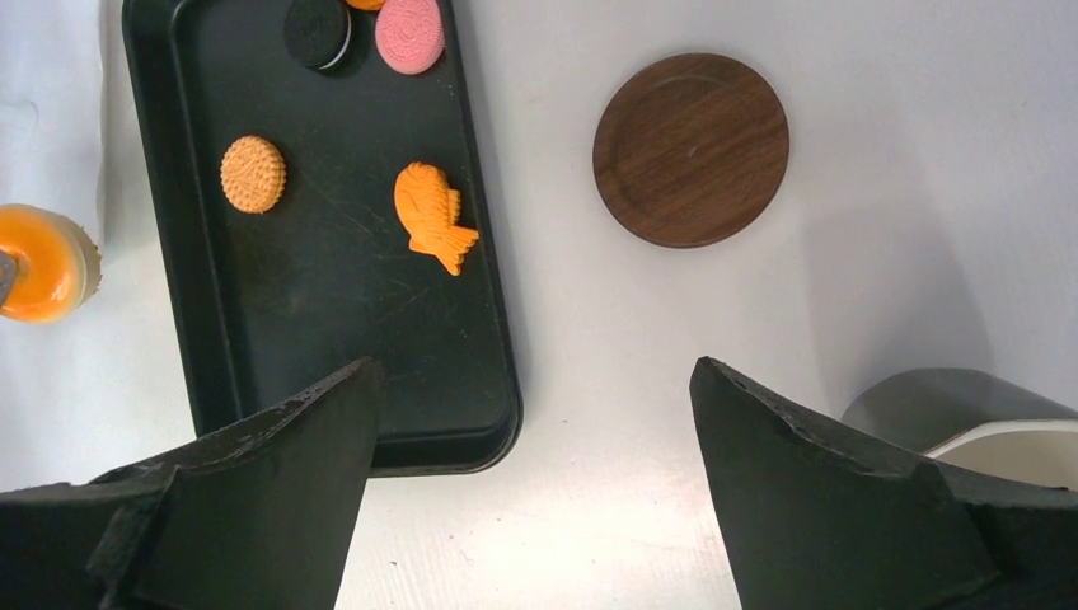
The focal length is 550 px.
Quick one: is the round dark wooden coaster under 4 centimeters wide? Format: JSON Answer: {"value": false}
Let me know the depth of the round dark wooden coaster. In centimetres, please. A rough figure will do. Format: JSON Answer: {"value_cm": 25}
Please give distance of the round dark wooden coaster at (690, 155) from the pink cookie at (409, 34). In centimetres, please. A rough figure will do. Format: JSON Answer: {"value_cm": 17}
